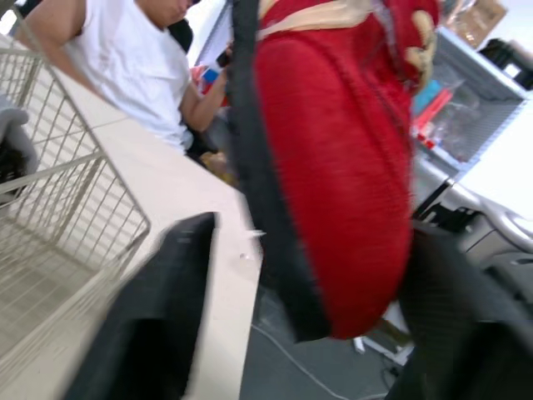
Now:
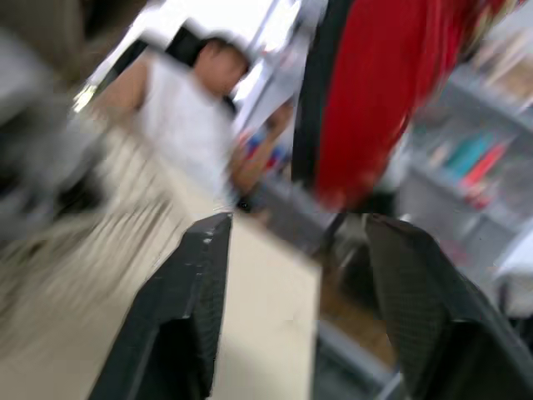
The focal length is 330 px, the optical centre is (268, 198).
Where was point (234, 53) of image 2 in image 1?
out of view
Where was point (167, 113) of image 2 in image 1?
[106, 48]
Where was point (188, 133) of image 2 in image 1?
[132, 71]
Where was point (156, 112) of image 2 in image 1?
[93, 46]
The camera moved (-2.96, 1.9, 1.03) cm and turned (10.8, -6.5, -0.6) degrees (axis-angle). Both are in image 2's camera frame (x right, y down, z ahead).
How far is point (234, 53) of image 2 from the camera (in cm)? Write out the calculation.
Match in image 1: out of view, so can't triangulate
Estimated depth ≈ 107.9 cm
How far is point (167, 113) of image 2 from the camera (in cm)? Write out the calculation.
Match in image 1: (106, 48)
Lens distortion: small
With the camera's turn undone = (106, 48) rotated by (-10.8, 6.5, 0.6) degrees = (160, 122)
Parallax in y = 122 − 113 = 9 px, too small to triangulate
Estimated depth ≈ 100.3 cm
